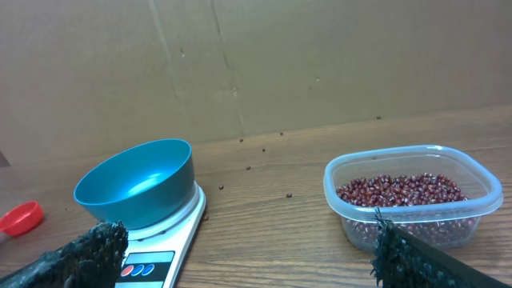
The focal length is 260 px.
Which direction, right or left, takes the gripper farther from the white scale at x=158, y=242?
Right.
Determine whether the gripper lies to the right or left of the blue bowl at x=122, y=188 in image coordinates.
Right.
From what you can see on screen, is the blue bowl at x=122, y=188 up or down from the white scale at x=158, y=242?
Up.
